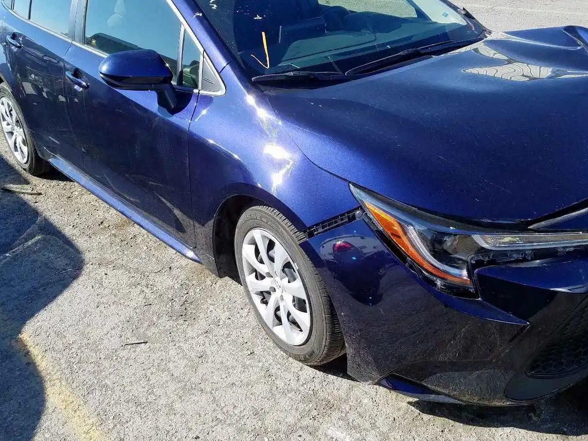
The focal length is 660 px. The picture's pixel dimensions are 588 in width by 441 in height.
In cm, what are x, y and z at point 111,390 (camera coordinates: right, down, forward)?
(-79, 73, 289)

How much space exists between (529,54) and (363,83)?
0.93 m

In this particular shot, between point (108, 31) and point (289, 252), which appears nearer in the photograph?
point (289, 252)

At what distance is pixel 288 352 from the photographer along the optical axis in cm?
285

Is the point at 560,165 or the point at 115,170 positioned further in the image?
the point at 115,170

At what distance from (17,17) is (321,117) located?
284 centimetres

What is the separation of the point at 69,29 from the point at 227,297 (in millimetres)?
1790

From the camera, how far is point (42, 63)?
3.97 meters

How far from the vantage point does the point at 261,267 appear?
283 centimetres

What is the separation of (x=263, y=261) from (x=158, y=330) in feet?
2.52

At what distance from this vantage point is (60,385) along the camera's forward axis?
294cm

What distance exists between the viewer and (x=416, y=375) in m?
2.31

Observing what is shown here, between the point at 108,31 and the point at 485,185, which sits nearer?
the point at 485,185

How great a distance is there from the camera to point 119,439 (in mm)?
2629

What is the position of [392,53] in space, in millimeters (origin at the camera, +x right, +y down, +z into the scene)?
(472, -798, 3126)

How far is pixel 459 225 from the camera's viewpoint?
2130 millimetres

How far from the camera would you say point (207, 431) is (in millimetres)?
2618

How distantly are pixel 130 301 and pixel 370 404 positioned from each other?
145 cm

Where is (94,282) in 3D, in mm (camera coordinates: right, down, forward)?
(-1091, 342, 3661)

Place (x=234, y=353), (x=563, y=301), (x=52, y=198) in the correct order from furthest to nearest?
(x=52, y=198), (x=234, y=353), (x=563, y=301)

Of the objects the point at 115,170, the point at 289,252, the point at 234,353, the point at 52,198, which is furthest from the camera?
the point at 52,198

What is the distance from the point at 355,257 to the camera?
2257 mm

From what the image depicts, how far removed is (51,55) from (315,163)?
2.21 m
